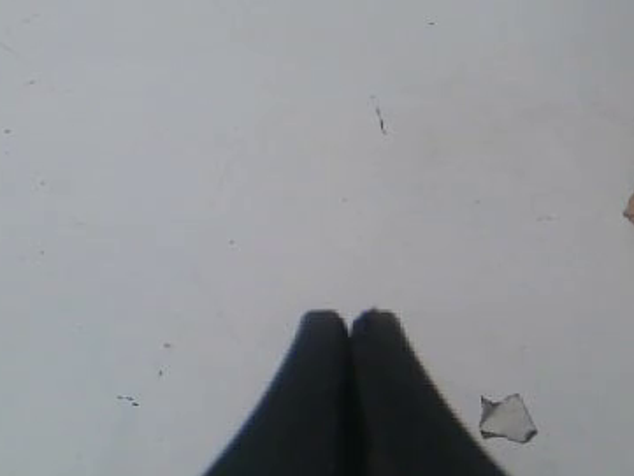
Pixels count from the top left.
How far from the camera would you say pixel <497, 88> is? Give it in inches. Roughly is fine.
about 21 in

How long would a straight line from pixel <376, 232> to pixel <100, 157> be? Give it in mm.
about 156 mm

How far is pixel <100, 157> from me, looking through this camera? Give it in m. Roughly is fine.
about 0.46 m

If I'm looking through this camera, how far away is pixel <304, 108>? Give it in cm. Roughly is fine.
about 50 cm

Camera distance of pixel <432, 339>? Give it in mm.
about 355 mm

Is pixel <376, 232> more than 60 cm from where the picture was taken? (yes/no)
no

